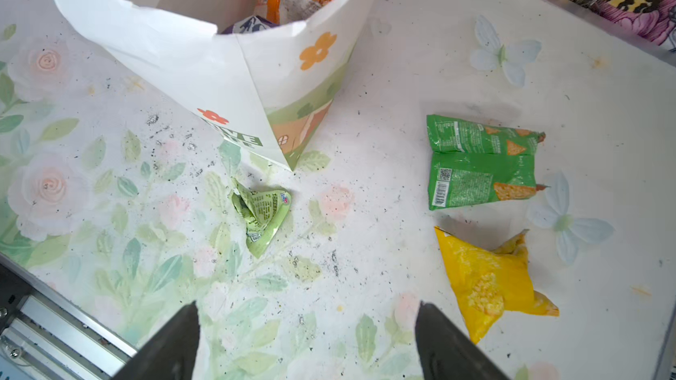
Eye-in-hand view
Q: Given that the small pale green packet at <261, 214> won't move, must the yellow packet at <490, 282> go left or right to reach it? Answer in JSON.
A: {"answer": "left"}
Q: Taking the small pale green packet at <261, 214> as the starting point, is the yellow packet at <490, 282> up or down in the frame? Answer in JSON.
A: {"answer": "down"}
